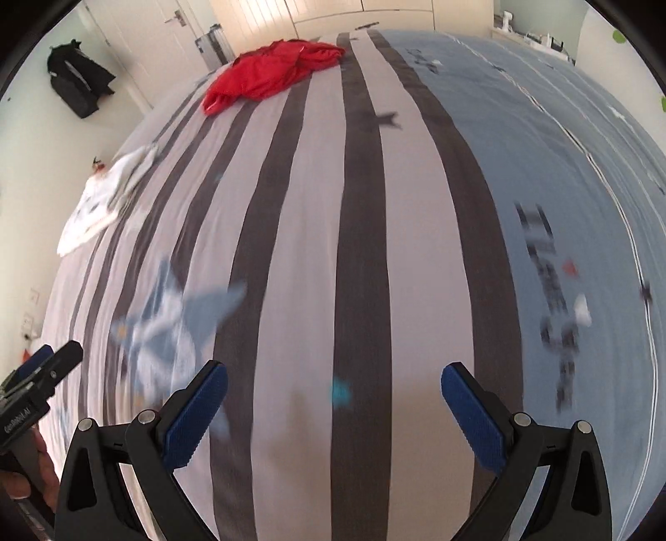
- How much distance separates the camera from the spot at pixel 459,122 in m?
- 0.272 m from the camera.
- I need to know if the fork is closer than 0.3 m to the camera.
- There isn't a fork in this view.
- Are the camera and the spot at pixel 432,227 more than 0.4 m apart?
- no
- Can the camera see the red garment right now?
- yes
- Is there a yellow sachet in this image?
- no
